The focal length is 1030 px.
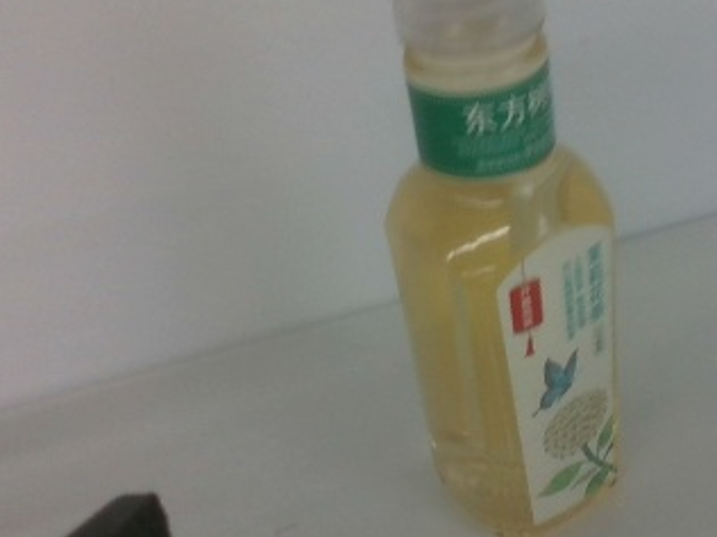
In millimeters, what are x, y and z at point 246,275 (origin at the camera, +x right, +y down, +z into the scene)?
(-51, 3, 475)

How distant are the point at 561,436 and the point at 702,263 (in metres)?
0.18

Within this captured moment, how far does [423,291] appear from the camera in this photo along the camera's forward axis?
31.8 centimetres

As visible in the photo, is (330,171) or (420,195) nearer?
(420,195)

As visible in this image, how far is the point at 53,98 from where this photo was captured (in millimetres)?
411

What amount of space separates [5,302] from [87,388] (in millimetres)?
60

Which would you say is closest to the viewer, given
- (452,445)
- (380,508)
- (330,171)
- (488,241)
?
(488,241)

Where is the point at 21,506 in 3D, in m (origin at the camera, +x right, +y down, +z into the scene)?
(-0.138, 0.099, 0.441)

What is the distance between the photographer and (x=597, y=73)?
0.45m

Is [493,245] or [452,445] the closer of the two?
[493,245]

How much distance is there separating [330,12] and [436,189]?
5.45 inches

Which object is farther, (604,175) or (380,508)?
(604,175)

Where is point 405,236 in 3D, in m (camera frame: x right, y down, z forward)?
(0.014, -0.010, 0.316)

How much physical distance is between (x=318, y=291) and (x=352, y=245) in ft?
0.09

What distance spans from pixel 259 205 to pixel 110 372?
112 millimetres

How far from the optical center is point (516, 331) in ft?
1.02

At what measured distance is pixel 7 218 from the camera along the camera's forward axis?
435 mm

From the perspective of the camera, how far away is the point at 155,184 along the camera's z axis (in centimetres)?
43.8

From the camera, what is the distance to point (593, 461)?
368 mm

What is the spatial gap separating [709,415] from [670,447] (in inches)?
0.98

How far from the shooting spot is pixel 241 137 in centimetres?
43.5

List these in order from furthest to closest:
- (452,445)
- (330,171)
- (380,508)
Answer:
(330,171), (380,508), (452,445)

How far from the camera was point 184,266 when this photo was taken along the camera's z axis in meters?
0.47
